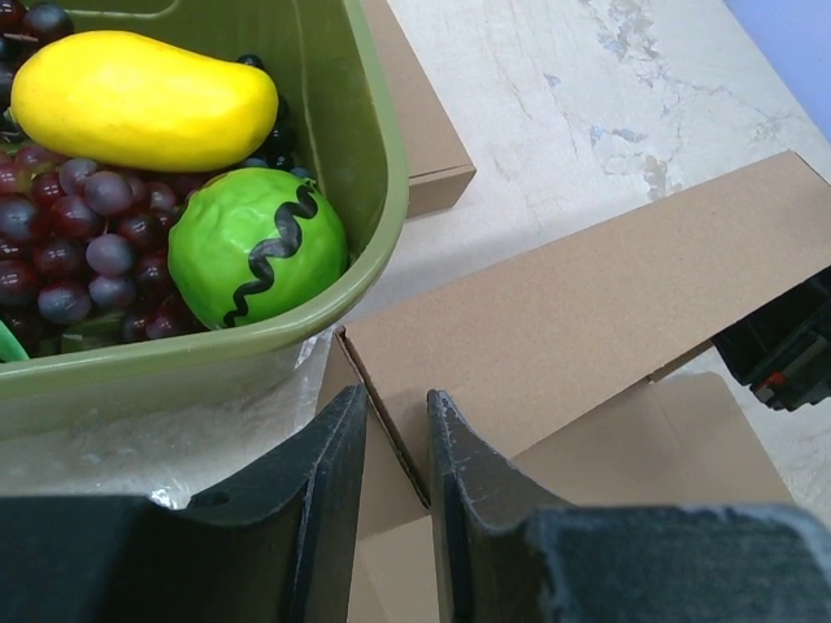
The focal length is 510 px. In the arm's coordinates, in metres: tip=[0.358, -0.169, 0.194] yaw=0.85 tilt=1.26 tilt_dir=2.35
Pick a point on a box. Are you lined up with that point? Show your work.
Box: pixel (555, 344)
Going straight down, the gripper lands at: (395, 399)
Gap right in the picture ≈ 0.052 m
Gap up in the picture ≈ 0.022 m
Picture right, in the arm's axes = (cos(yaw), sin(yaw)) = (cos(0.85), sin(0.85)) = (0.660, 0.751)
Picture up, in the arm's axes = (-sin(yaw), cos(yaw)) = (-0.751, 0.660)
Move = gap right · picture right + gap up · picture up = 0.052 · (0.660, 0.751) + 0.022 · (-0.751, 0.660) = (0.018, 0.054) m
New position = tip + move = (0.358, -0.169) + (0.018, 0.054) = (0.376, -0.115) m
Length of the move = √(0.018² + 0.054²) = 0.057 m
Lined up (within 0.02 m)? 0.057 ≥ 0.02, so no
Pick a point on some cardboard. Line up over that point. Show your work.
Cardboard: pixel (443, 169)
Going straight down, the gripper lands at: (395, 399)
Gap right in the picture ≈ 0.054 m
Gap up in the picture ≈ 0.196 m
Picture right, in the arm's axes = (cos(yaw), sin(yaw)) = (cos(0.85), sin(0.85)) = (0.660, 0.751)
Picture up, in the arm's axes = (-sin(yaw), cos(yaw)) = (-0.751, 0.660)
Move = gap right · picture right + gap up · picture up = 0.054 · (0.660, 0.751) + 0.196 · (-0.751, 0.660) = (-0.112, 0.170) m
New position = tip + move = (0.358, -0.169) + (-0.112, 0.170) = (0.246, 0.001) m
Length of the move = √((-0.112)² + 0.170²) = 0.204 m
Lined up already (within 0.02 m)? 0.204 ≥ 0.02, so no
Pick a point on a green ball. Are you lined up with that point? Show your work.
Green ball: pixel (257, 239)
Going straight down, the gripper lands at: (395, 399)
Gap right in the picture ≈ -0.050 m
Gap up in the picture ≈ 0.075 m
Picture right, in the arm's axes = (cos(yaw), sin(yaw)) = (cos(0.85), sin(0.85)) = (0.660, 0.751)
Picture up, in the arm's axes = (-sin(yaw), cos(yaw)) = (-0.751, 0.660)
Move = gap right · picture right + gap up · picture up = -0.050 · (0.660, 0.751) + 0.075 · (-0.751, 0.660) = (-0.089, 0.012) m
New position = tip + move = (0.358, -0.169) + (-0.089, 0.012) = (0.269, -0.157) m
Length of the move = √((-0.089)² + 0.012²) = 0.090 m
Lined up (within 0.02 m)? 0.090 ≥ 0.02, so no
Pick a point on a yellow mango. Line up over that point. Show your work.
Yellow mango: pixel (120, 97)
Going straight down, the gripper lands at: (395, 399)
Gap right in the picture ≈ -0.122 m
Gap up in the picture ≈ 0.148 m
Picture right, in the arm's axes = (cos(yaw), sin(yaw)) = (cos(0.85), sin(0.85)) = (0.660, 0.751)
Picture up, in the arm's axes = (-sin(yaw), cos(yaw)) = (-0.751, 0.660)
Move = gap right · picture right + gap up · picture up = -0.122 · (0.660, 0.751) + 0.148 · (-0.751, 0.660) = (-0.192, 0.006) m
New position = tip + move = (0.358, -0.169) + (-0.192, 0.006) = (0.166, -0.163) m
Length of the move = √((-0.192)² + 0.006²) = 0.192 m
Lined up already (within 0.02 m)? 0.192 ≥ 0.02, so no
